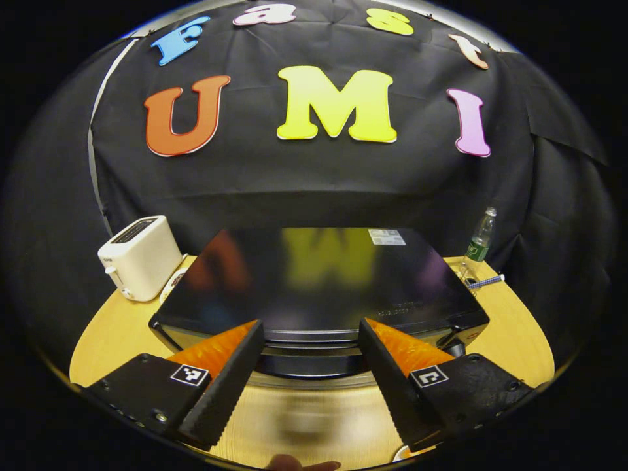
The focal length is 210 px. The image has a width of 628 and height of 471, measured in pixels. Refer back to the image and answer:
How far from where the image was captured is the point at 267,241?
0.780 feet

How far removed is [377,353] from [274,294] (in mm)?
97

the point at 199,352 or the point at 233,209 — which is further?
the point at 233,209

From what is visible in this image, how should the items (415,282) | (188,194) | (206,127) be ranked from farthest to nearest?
1. (188,194)
2. (206,127)
3. (415,282)

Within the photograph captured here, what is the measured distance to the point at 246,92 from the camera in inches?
16.32

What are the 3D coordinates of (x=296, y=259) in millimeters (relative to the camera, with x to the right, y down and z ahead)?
(-17, 27, 207)

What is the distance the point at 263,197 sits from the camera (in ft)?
1.736

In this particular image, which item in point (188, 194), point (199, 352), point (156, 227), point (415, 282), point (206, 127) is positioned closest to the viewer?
point (199, 352)

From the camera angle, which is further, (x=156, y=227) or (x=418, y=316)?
(x=156, y=227)

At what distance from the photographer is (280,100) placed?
0.434m

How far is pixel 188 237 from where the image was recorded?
562 mm

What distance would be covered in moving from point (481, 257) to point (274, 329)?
1.601 ft

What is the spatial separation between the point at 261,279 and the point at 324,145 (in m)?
0.438

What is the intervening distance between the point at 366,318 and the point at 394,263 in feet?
0.278

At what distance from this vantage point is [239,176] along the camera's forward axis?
0.505m

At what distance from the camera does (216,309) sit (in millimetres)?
143

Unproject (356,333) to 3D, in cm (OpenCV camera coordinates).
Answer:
(2.9, 7.6, 12.7)

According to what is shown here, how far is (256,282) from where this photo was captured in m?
0.174

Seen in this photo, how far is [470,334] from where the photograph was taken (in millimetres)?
123

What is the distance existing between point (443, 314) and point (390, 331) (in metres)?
0.058

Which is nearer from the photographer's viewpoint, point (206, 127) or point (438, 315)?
point (438, 315)

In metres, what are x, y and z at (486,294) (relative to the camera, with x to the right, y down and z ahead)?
(0.397, 0.149, 0.341)

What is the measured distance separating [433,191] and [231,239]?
0.554 meters
